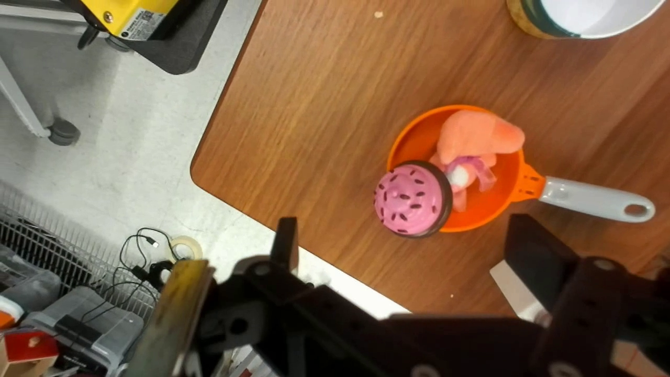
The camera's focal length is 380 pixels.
Measured from the camera, the surface at (388, 197) is 228 millimeters away.
By my estimate, the coral-red plush located at (473, 136) is 231 millimeters from the camera.
The straight-line distance between the pale handle located at (596, 199) and the pink ball located at (409, 199) is 121 millimeters.
The coral-red plush located at (473, 136) and the orange bowl located at (473, 223) are 68 millimeters apart.
The camera's distance to the pale handle located at (596, 199) comes out to 239 millimeters.
The pink ball located at (409, 199) appears at a camera distance of 222 millimeters.
